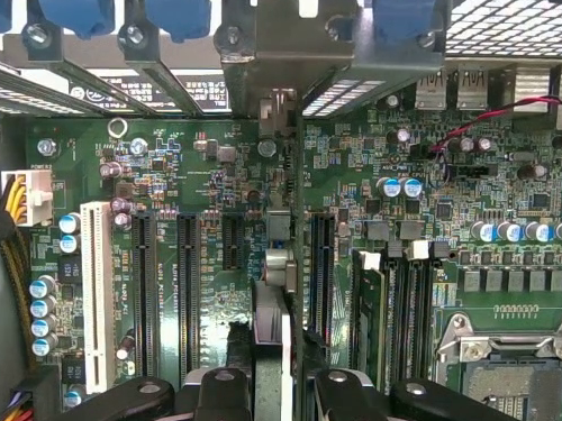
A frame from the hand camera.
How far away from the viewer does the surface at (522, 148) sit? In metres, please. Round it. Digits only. 0.21
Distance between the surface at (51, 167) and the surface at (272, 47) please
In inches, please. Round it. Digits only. 6
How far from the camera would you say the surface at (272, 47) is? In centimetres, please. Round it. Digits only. 9
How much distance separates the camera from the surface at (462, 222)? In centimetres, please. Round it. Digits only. 21
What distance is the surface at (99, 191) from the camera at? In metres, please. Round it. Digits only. 0.20
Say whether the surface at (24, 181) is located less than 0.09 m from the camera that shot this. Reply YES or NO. NO
